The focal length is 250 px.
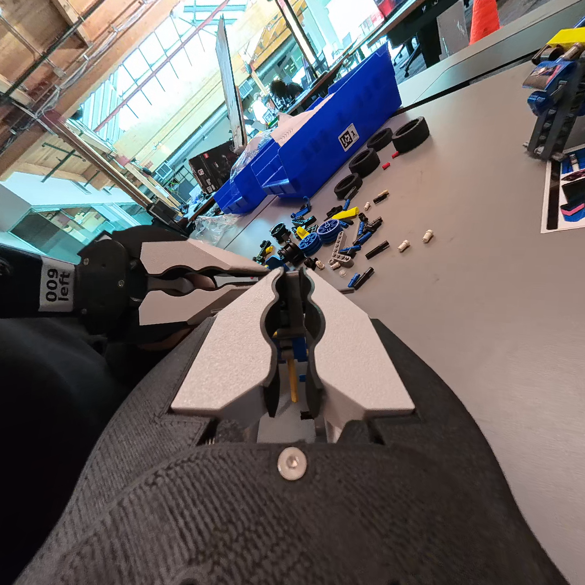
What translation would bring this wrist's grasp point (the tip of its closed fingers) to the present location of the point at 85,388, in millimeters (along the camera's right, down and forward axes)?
(-194, 105, 78)

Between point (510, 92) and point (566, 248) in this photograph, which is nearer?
point (566, 248)

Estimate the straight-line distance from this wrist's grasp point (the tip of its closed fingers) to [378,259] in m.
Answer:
0.114

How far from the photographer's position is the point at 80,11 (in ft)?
10.918

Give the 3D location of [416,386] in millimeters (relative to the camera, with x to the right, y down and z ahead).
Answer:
(35, 27, 69)

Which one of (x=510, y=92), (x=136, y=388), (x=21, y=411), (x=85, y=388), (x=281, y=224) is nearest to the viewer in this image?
(x=136, y=388)

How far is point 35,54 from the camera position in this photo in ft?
10.840

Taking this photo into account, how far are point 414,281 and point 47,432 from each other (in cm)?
29.7

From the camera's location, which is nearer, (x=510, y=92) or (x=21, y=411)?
(x=21, y=411)

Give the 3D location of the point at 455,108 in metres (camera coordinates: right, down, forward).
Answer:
(0.220, -0.249, 0.332)

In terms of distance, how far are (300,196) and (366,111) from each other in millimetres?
192

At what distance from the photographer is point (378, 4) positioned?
316.7cm

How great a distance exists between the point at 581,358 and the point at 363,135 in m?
0.501

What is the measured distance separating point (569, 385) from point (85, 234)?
6338 millimetres

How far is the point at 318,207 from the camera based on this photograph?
424 mm

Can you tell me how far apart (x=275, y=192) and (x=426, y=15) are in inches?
70.68

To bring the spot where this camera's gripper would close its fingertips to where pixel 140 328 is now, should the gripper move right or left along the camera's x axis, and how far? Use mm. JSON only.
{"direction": "left", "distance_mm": 112}

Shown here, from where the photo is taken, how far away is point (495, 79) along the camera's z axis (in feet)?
1.013

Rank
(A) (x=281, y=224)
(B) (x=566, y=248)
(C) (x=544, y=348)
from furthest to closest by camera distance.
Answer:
1. (A) (x=281, y=224)
2. (B) (x=566, y=248)
3. (C) (x=544, y=348)

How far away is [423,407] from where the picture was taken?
64mm

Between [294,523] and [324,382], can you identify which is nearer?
[294,523]

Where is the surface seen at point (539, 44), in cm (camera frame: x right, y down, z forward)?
(29.7, -30.0, 29.6)

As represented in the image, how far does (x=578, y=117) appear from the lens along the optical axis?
0.187 metres

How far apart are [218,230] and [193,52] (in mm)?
6298

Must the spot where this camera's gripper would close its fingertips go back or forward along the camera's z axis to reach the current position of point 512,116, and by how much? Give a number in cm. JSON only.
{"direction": "forward", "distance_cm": 8.8}

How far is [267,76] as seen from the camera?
4949 millimetres

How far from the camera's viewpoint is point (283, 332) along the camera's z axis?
14.1cm
